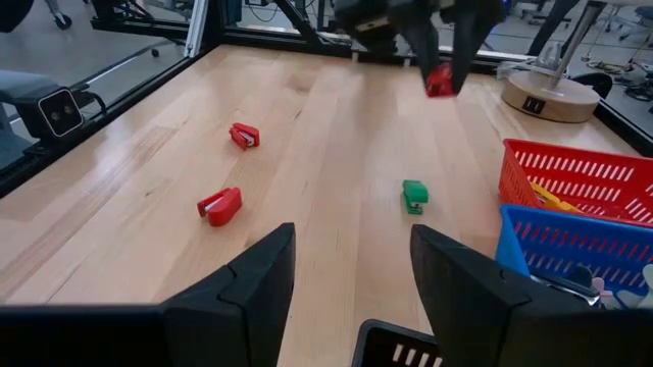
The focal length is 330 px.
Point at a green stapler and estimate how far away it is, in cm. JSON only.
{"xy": [414, 194], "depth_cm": 32.5}
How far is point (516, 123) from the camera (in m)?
0.505
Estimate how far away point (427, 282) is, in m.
0.091
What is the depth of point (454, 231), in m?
0.306
